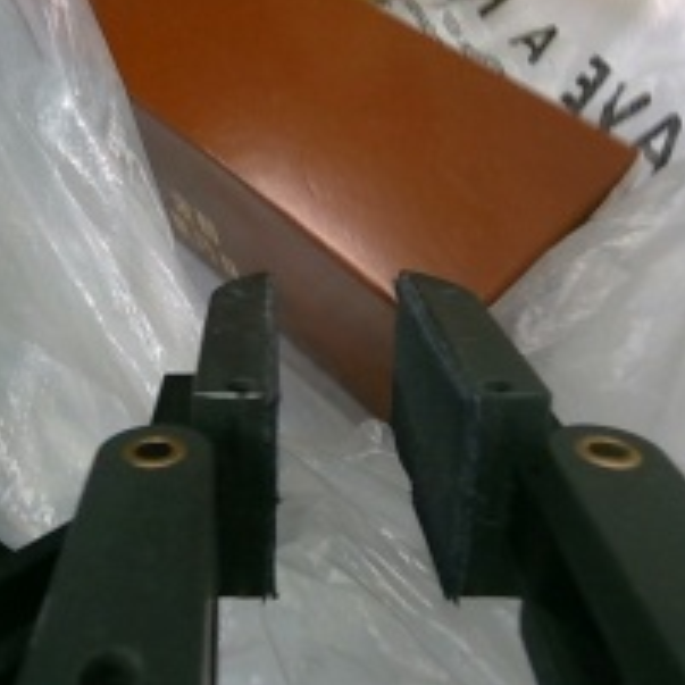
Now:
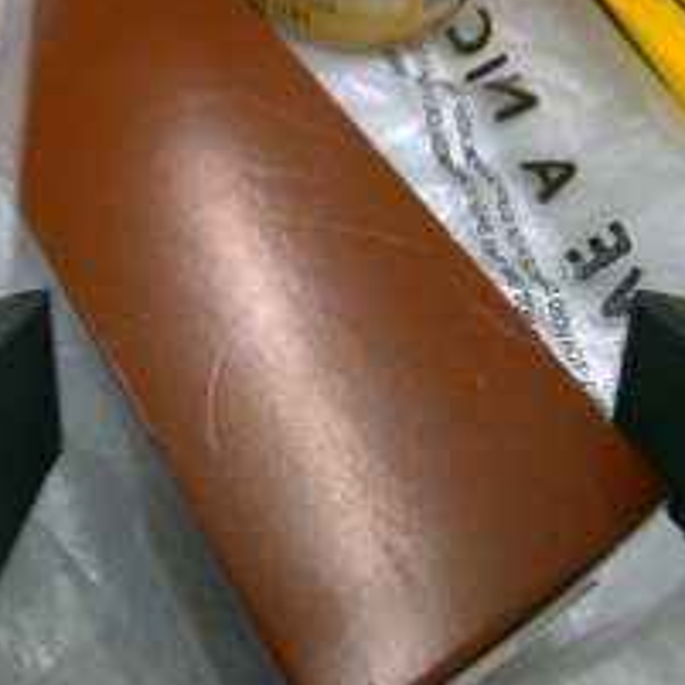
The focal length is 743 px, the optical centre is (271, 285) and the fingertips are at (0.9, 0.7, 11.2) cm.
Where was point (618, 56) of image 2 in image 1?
out of view
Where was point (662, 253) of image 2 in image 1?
[638, 61]
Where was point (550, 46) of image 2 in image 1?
out of view
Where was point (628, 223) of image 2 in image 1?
[606, 51]
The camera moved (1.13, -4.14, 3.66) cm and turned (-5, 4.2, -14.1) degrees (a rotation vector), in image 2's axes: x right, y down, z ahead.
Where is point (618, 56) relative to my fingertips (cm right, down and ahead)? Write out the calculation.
Same point in image 1: out of view, so can't triangulate
Depth by eye ≈ 18.2 cm
Right of the camera = (x - centre x) * depth / focal length = (618 - 271) * 18.2 / 743 = 8.5 cm
Down from the camera = (y - centre y) * depth / focal length = (56 - 285) * 18.2 / 743 = -5.6 cm
Offset = (right, down, depth) - fingertips = (8.5, -5.6, 18.2) - (0.9, 0.7, 11.2) = (7.6, -6.3, 7.0) cm
Between the fingers? no
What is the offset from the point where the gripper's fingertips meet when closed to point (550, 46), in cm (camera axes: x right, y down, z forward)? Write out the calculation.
Same point in image 1: out of view, so can't triangulate
Depth by eye ≈ 18.4 cm
Right of the camera = (x - centre x) * depth / focal length = (550 - 271) * 18.4 / 743 = 6.9 cm
Down from the camera = (y - centre y) * depth / focal length = (46 - 285) * 18.4 / 743 = -5.9 cm
Offset = (right, down, depth) - fingertips = (6.9, -5.9, 18.4) - (0.9, 0.7, 11.2) = (6.0, -6.6, 7.2) cm
Between the fingers? no
